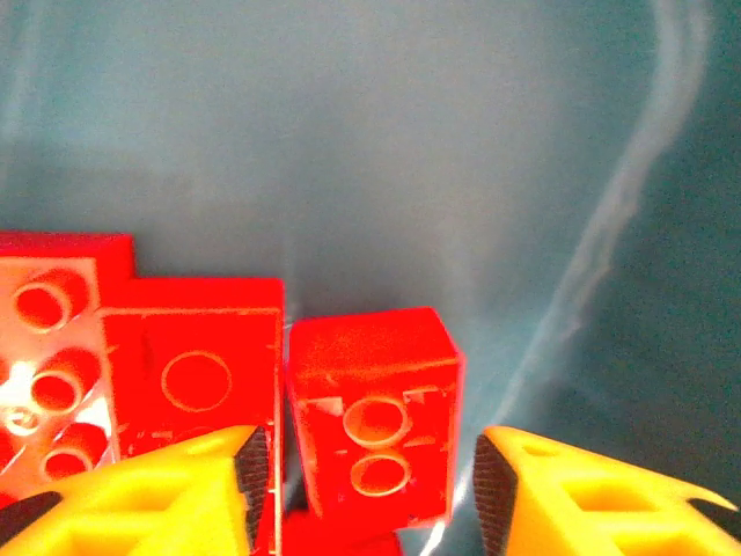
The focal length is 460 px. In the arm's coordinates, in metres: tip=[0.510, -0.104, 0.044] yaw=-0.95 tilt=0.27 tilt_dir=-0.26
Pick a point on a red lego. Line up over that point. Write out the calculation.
Red lego: at (371, 405)
Going straight down, the gripper lands at: (368, 442)
Gap right in the image ≈ 0.001 m
Gap up in the image ≈ 0.009 m
Image right, in the arm's axes = (cos(yaw), sin(yaw)) = (cos(-0.95), sin(-0.95)) = (0.582, -0.813)
Image up, in the arm's axes = (-sin(yaw), cos(yaw)) = (0.813, 0.582)
Move = gap right × image right + gap up × image up = 0.001 × (0.582, -0.813) + 0.009 × (0.813, 0.582) = (0.008, 0.004) m
New position = tip + move = (0.510, -0.104) + (0.008, 0.004) = (0.518, -0.100) m
Length of the move = √(0.008² + 0.004²) = 0.009 m
Lined up already (within 0.02 m)? 0.009 < 0.02, so yes
